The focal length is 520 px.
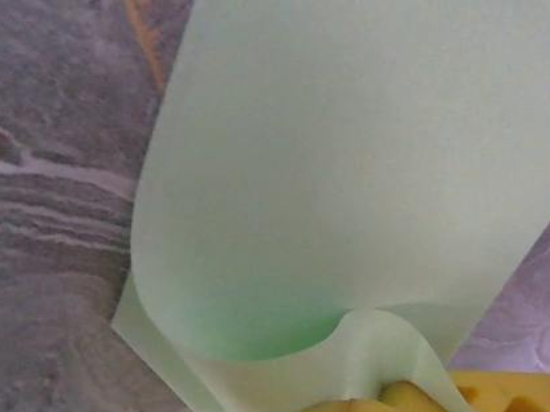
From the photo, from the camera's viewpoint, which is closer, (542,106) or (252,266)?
(252,266)

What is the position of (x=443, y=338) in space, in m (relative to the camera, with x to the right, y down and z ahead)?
(0.042, 0.033, 0.125)

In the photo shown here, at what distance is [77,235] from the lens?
0.062 m

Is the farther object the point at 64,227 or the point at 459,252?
the point at 459,252

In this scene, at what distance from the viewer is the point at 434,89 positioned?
0.082m

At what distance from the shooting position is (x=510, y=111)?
3.78 inches

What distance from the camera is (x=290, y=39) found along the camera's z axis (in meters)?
0.064

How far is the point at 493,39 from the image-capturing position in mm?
83

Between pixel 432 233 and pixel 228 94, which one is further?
pixel 432 233

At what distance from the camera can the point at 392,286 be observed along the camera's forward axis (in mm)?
104

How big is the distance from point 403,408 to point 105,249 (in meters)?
0.065

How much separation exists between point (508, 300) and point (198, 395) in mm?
98

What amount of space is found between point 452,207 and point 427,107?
0.026m

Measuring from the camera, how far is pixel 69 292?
6.5 cm

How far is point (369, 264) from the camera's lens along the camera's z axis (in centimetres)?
9.6

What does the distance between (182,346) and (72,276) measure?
2.2 cm

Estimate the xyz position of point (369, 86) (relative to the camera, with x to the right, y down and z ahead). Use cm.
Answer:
(1.4, -1.7, 7.5)

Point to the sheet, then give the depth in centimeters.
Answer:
[439, 114], 8.6 centimeters
